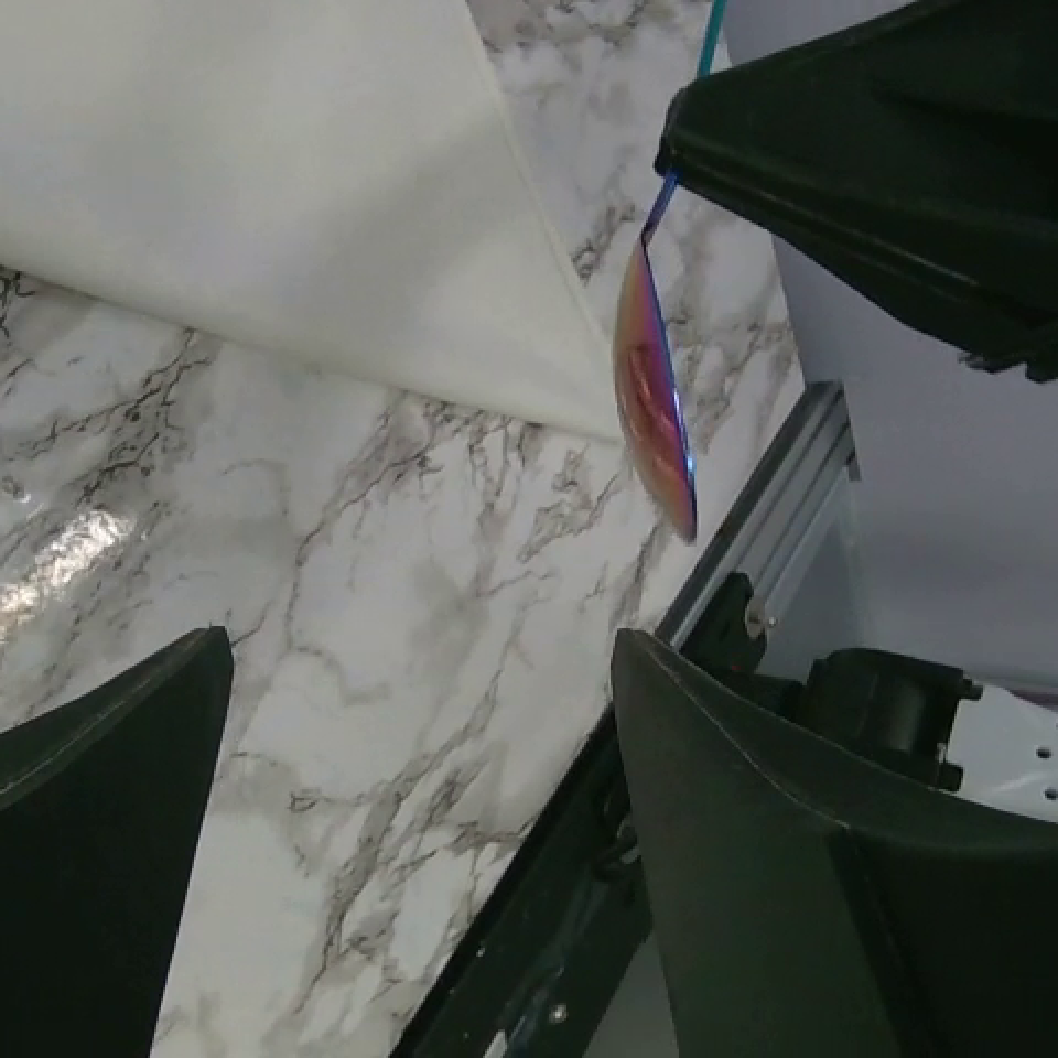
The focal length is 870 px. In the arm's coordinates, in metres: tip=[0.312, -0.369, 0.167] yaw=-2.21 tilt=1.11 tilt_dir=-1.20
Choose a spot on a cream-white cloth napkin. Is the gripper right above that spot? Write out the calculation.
Cream-white cloth napkin: pixel (289, 177)
Going straight down, the gripper lands at: (65, 600)
Gap right in the image ≈ 0.073 m
Gap up in the image ≈ 0.140 m
Image right, in the arm's axes = (cos(yaw), sin(yaw)) = (cos(-2.21), sin(-2.21)) = (-0.597, -0.803)
Image up, in the arm's axes = (-sin(yaw), cos(yaw)) = (0.803, -0.597)
Move = gap right × image right + gap up × image up = 0.073 × (-0.597, -0.803) + 0.140 × (0.803, -0.597) = (0.069, -0.142) m
New position = tip + move = (0.312, -0.369) + (0.069, -0.142) = (0.381, -0.511) m
Length of the move = √(0.069² + (-0.142)²) = 0.158 m
Lined up (within 0.02 m)? 0.158 ≥ 0.02, so no
